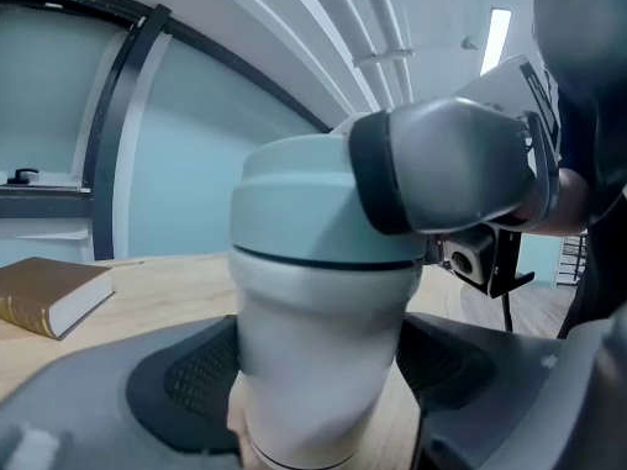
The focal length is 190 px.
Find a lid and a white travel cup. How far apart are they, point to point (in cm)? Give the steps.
Lid: pixel (294, 207), depth: about 4.6 cm
White travel cup: pixel (327, 286), depth: about 4.7 cm
Difference in the image plane: about 2.2 cm
Depth difference = 4.7 - 4.6 = 0.1 cm
Total distance = sqrt(difference in the image plane^2 + depth difference^2) = sqrt(2.2^2 + 0.1^2) = 2.2 cm
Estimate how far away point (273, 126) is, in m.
1.25
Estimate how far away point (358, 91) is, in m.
1.44
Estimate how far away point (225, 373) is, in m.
0.06
